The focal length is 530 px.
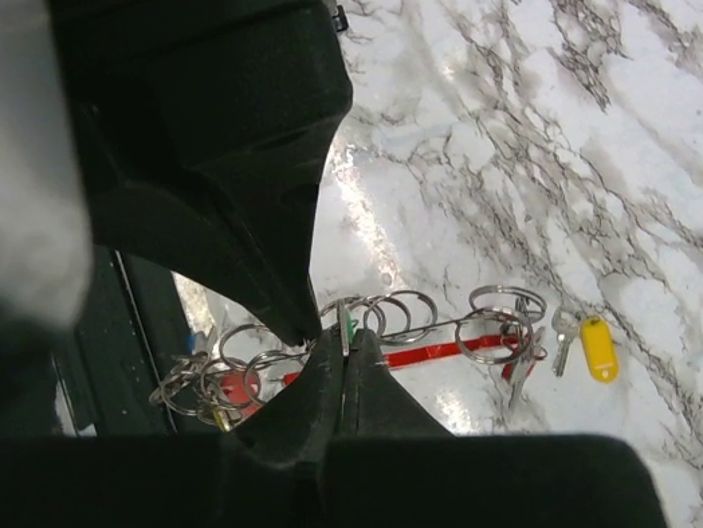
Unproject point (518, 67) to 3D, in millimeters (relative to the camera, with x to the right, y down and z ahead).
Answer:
(142, -166, 441)

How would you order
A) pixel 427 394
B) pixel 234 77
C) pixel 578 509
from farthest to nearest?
1. pixel 427 394
2. pixel 234 77
3. pixel 578 509

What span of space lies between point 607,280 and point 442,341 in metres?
0.140

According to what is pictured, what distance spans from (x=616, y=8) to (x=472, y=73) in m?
0.147

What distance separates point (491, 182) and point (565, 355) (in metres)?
0.147

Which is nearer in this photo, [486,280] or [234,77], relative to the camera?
[234,77]

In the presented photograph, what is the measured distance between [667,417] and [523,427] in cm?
11.0

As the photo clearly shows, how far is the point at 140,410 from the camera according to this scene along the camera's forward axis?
15.28 inches

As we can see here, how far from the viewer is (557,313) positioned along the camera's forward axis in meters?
0.396

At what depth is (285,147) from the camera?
7.2 centimetres

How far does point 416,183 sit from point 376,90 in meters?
0.087

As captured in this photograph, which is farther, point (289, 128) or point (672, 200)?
point (672, 200)

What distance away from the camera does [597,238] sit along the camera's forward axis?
40.8 centimetres

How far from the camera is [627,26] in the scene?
44.9 centimetres

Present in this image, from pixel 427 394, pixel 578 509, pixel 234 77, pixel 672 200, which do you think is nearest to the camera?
pixel 578 509

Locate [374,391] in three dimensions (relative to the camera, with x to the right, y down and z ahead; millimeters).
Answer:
(4, 24, 97)

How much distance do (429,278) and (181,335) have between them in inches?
7.57

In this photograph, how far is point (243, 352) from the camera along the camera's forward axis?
394mm

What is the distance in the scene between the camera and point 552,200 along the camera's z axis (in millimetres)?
416

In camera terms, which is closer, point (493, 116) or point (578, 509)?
point (578, 509)

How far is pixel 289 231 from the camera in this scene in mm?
110

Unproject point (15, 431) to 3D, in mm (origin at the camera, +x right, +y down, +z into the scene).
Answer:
(-240, 120, 383)

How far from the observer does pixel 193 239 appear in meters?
0.097
